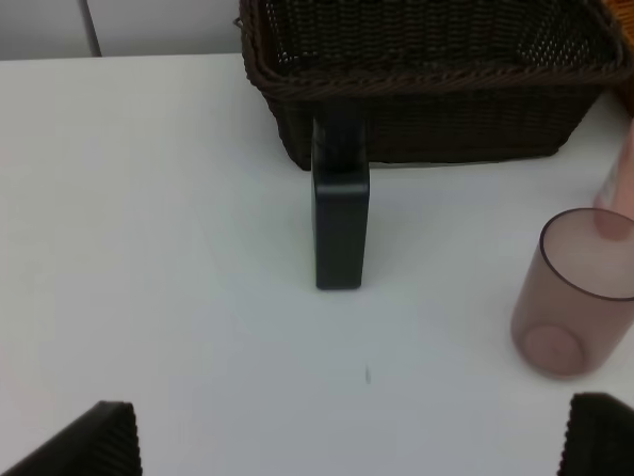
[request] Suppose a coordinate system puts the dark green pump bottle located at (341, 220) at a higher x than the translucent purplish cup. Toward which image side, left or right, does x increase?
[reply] left
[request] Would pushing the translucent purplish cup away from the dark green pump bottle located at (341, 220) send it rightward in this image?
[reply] yes
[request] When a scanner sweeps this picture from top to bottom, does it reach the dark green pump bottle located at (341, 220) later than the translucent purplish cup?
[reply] no
